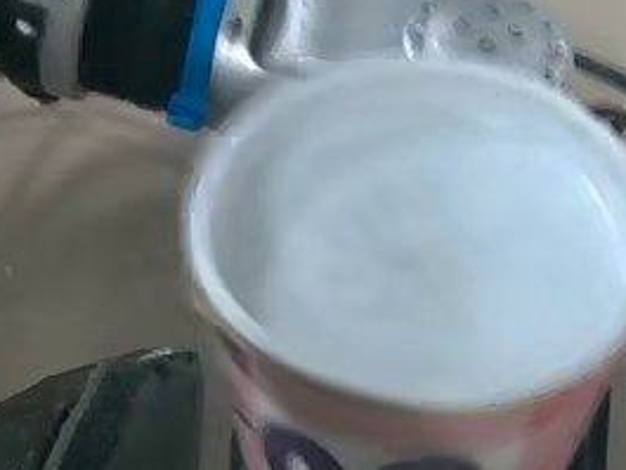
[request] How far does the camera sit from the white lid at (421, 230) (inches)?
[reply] 5.5 inches
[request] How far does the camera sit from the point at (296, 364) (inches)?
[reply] 4.8 inches
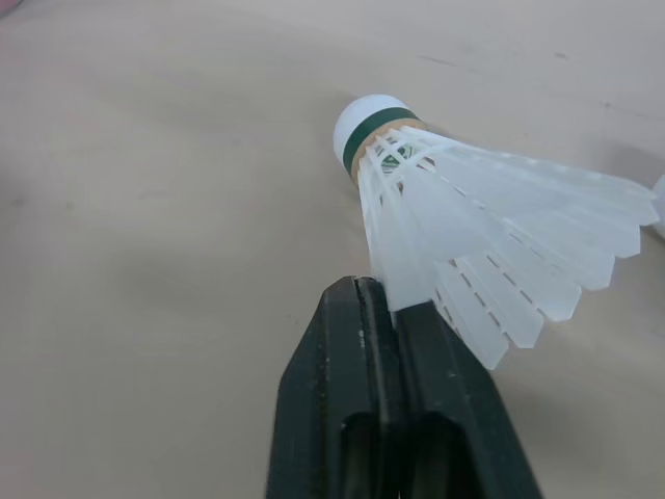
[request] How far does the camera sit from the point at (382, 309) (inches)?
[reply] 2.8 inches
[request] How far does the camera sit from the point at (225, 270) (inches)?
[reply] 4.7 inches
